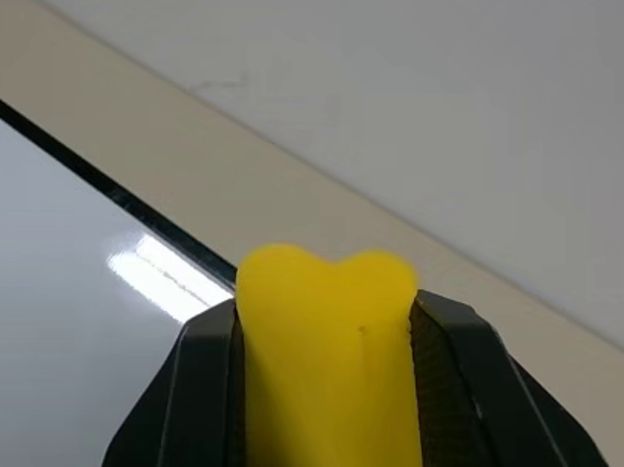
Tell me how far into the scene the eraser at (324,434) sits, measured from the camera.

Around 3.4 in.

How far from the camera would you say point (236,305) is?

Around 3.7 in.

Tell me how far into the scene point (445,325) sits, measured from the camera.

Around 3.3 in.

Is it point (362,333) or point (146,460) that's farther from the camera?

Point (362,333).

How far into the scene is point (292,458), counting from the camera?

Around 3.3 in.

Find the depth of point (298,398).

Around 3.4 in.

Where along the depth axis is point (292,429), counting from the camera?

Around 3.4 in.

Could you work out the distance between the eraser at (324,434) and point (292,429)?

Around 0.2 in.

